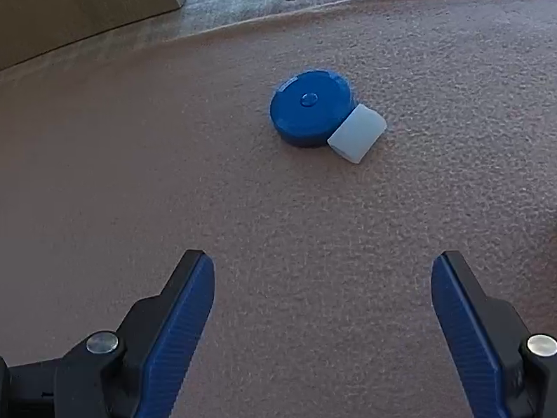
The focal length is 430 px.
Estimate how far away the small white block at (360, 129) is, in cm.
23.0
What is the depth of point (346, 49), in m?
0.288
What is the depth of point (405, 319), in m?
0.185
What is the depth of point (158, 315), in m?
0.084
